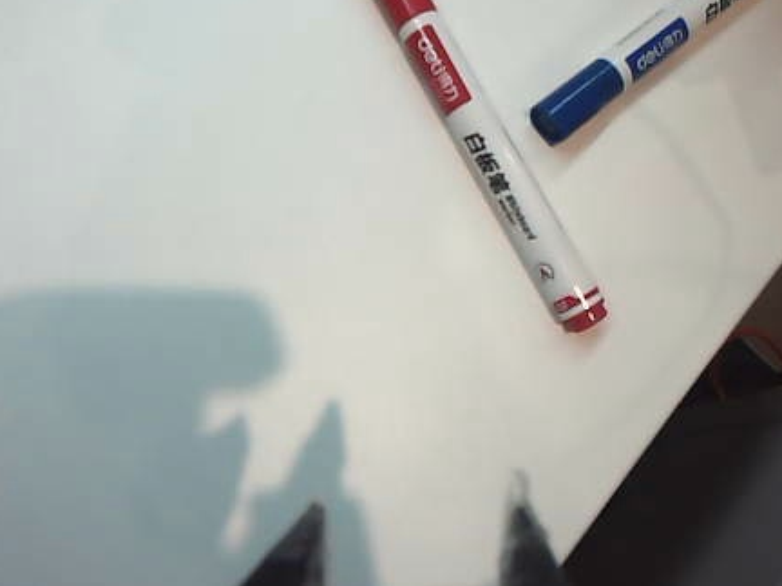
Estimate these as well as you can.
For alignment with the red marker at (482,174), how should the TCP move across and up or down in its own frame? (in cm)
right 0.3, then down 3.8

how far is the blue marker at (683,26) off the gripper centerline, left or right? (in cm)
right 7.2

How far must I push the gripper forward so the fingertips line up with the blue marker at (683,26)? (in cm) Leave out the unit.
21.7

